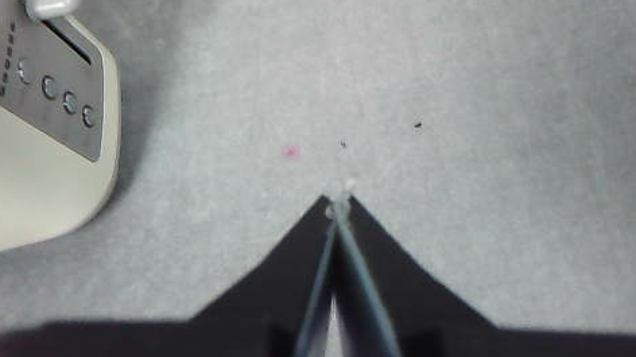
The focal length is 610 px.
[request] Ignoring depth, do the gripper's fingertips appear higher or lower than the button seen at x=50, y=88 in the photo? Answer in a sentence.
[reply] The gripper's fingertips are lower in the photo.
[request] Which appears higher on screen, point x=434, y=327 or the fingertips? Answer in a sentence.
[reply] The fingertips are higher in the photo.
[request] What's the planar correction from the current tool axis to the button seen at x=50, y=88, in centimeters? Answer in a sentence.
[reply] Aligning the claw with the button seen at x=50, y=88 in the end effector's frame takes 16.3cm left and 4.9cm down.
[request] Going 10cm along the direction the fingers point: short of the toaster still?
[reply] yes
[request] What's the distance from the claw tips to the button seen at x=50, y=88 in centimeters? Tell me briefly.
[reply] Distance from the fingertips to the button seen at x=50, y=88: 26.2cm.
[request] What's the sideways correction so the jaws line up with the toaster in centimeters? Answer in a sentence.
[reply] In the left-right direction, the toaster is displaced from the claw by 16.5cm left.
